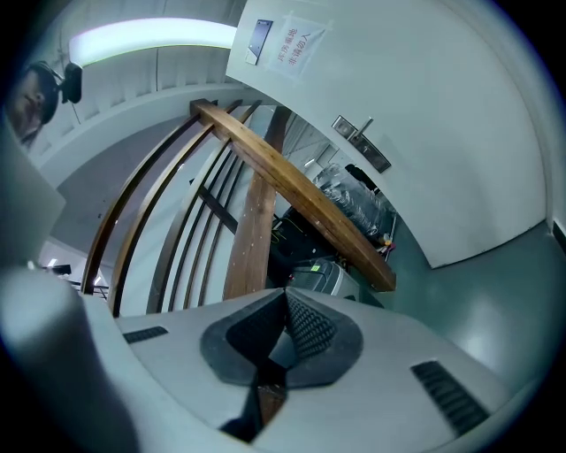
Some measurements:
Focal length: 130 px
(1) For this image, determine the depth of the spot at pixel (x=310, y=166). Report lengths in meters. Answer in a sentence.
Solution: Looking through the camera, the spot at pixel (x=310, y=166) is about 4.618 meters away.
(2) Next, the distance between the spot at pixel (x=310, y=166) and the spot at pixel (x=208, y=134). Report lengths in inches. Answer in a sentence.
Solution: In the real scene, the spot at pixel (x=310, y=166) and the spot at pixel (x=208, y=134) are separated by 170.6 inches, point to point.
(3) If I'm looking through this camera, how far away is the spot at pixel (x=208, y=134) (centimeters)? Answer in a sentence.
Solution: Seen from the camera, the spot at pixel (x=208, y=134) lies at a depth of 83.4 centimeters.
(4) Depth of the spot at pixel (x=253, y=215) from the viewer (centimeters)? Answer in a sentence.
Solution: The z-distance from the camera to the spot at pixel (x=253, y=215) is 77.7 centimeters.
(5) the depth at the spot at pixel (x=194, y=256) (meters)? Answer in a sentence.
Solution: The range from the camera to the spot at pixel (x=194, y=256) is 1.639 meters.
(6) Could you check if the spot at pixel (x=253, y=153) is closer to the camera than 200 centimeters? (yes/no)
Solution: Yes.
